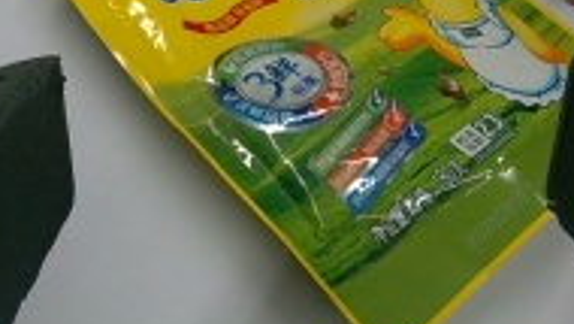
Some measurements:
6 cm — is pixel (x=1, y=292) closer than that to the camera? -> no
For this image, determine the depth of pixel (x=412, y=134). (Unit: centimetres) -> 18.4 cm
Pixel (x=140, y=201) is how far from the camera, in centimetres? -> 18.1 cm
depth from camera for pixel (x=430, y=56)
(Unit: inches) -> 7.9 in
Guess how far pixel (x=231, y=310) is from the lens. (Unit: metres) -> 0.170 m
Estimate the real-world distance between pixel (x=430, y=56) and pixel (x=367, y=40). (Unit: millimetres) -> 20 mm
